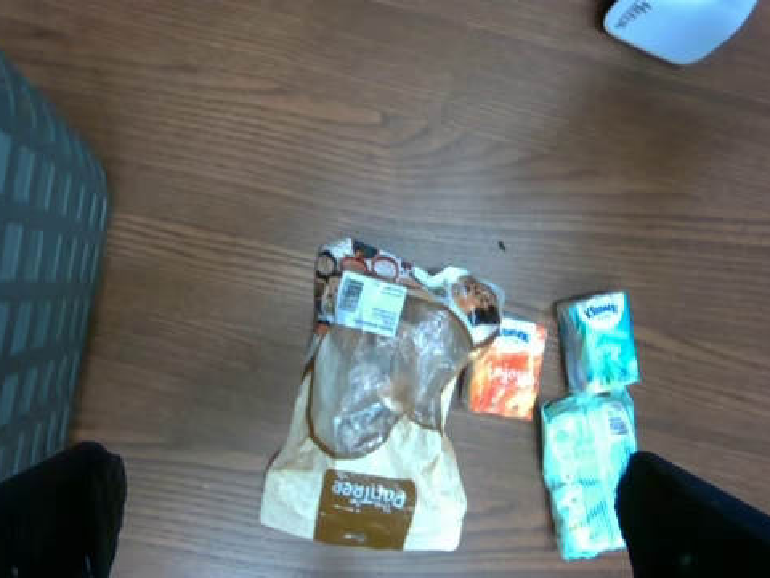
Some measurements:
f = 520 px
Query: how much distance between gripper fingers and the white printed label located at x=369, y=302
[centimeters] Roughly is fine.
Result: roughly 28 centimeters
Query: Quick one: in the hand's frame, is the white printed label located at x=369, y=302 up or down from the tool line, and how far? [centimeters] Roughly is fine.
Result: down by 10 centimeters
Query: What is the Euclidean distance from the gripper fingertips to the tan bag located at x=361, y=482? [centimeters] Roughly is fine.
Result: roughly 30 centimeters
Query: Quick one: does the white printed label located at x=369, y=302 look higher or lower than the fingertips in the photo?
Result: higher
